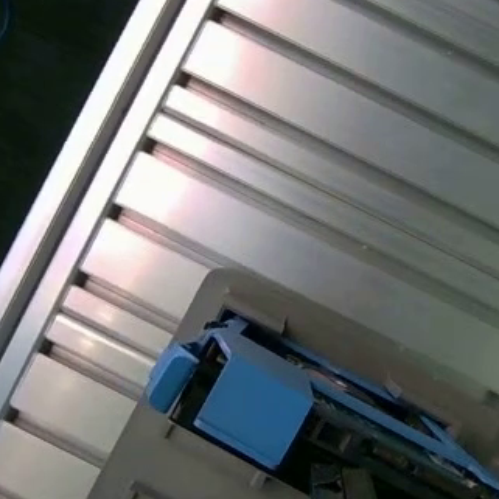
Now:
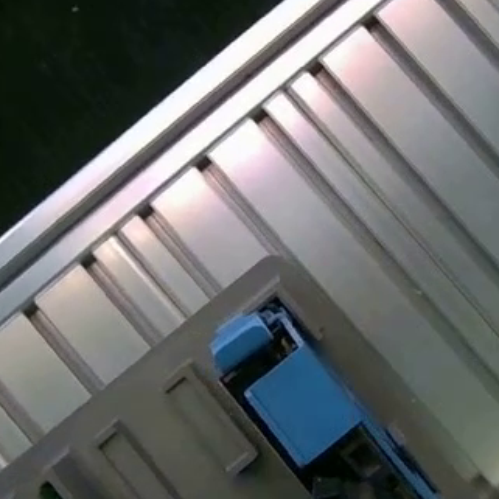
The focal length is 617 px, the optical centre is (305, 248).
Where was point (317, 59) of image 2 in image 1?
[180, 69]
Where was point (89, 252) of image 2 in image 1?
[43, 338]
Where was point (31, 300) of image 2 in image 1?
[8, 406]
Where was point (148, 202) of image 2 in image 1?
[79, 268]
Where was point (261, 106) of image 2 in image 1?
[146, 134]
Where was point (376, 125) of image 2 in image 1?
[262, 108]
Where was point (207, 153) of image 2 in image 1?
[114, 199]
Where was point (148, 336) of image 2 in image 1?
[130, 392]
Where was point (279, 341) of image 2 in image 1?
[214, 358]
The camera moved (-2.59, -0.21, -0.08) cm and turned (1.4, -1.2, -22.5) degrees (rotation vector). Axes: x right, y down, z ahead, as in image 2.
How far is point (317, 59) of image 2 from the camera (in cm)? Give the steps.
Match in image 1: (180, 69)
Lens distortion: small
With the camera's turn undone = (180, 69) rotated by (-1.4, 1.2, 22.5) degrees = (268, 54)
Disparity in x = 268 - 317 = -49 px
Pixels from centre = 268 - 305 = -37 px
Depth = (focal length · move right - pixels from centre · move ahead) / disparity = (617 · (-2.59) - (-37) · (-0.08)) / (-49) = (-1598.03 - 2.96) / (-49) = -1600.99 / (-49) = 32.7 cm
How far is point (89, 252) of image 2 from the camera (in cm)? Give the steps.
Match in image 1: (43, 338)
Lens distortion: small
With the camera's turn undone = (43, 338) rotated by (-1.4, 1.2, 22.5) degrees = (40, 248)
Disparity in x = 40 - 89 = -49 px
Pixels from centre = 40 - 305 = -265 px
Depth = (focal length · move right - pixels from centre · move ahead) / disparity = (617 · (-2.59) - (-265) · (-0.08)) / (-49) = (-1598.03 - 21.2) / (-49) = -1619.23 / (-49) = 33.0 cm
